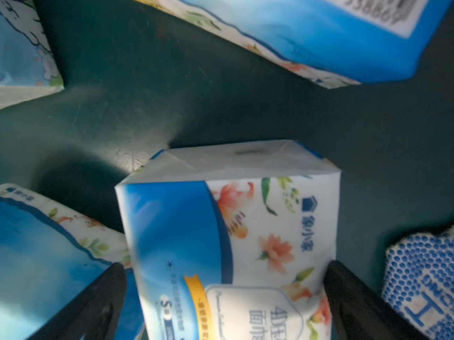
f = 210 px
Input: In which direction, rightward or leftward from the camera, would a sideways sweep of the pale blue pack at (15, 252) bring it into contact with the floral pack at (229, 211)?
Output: rightward
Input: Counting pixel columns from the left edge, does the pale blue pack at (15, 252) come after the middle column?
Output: no
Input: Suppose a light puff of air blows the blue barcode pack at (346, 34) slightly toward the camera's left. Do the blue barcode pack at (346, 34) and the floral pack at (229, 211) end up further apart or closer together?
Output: closer together
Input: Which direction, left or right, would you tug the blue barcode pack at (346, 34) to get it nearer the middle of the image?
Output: left
